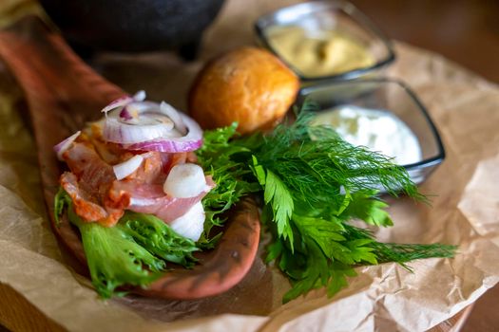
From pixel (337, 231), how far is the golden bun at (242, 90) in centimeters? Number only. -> 11.9
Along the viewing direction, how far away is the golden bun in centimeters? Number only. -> 54.2
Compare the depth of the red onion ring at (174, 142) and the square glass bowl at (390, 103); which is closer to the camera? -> red onion ring
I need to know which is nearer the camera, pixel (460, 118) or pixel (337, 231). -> pixel (337, 231)
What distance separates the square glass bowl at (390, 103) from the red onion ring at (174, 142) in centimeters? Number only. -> 19.6
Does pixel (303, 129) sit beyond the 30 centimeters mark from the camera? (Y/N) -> Y
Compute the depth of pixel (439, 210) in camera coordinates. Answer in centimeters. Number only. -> 53.1
